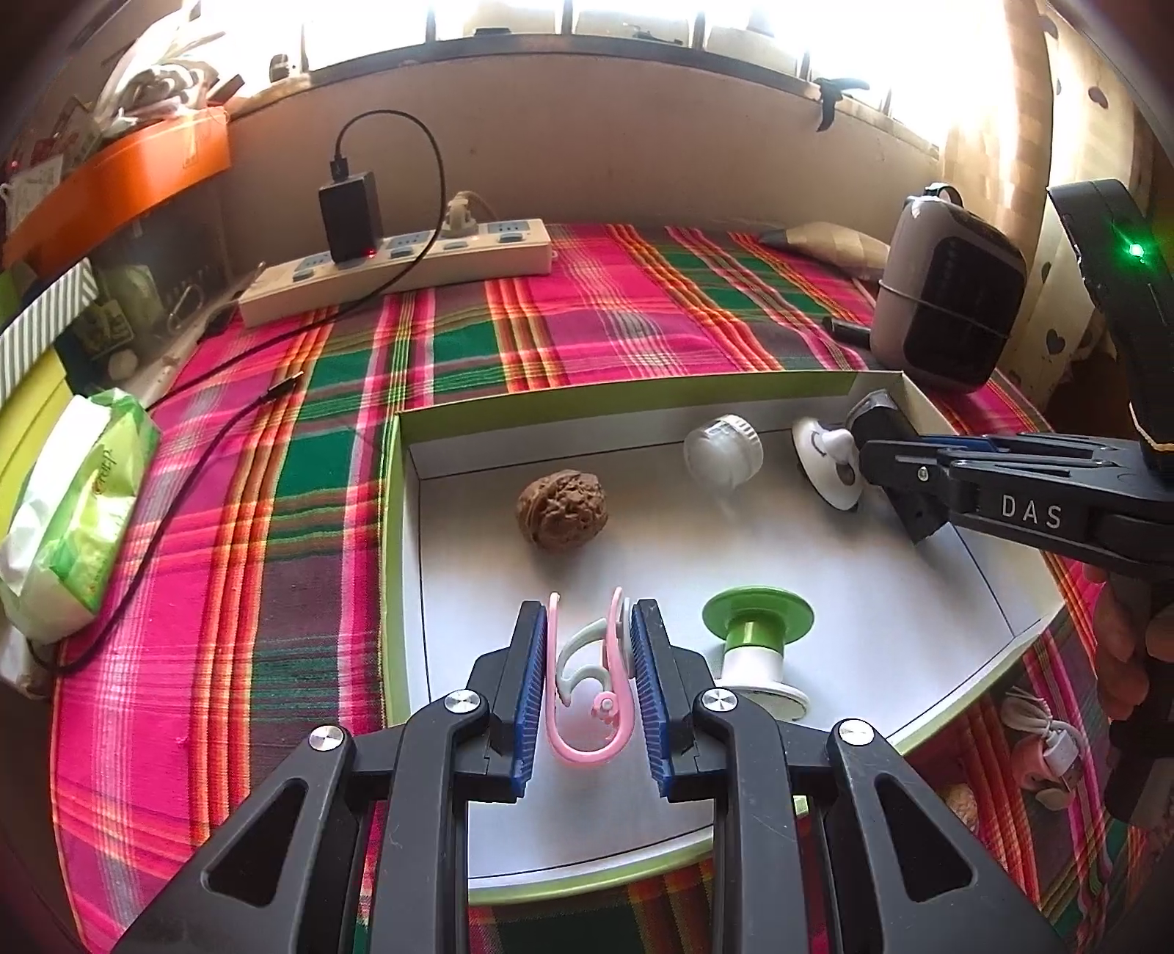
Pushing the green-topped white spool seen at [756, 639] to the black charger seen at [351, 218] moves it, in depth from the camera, farther
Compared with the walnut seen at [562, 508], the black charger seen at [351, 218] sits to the left in the photo.
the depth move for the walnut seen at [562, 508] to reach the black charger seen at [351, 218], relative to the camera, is farther
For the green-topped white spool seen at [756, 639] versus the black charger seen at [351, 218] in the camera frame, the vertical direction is down.
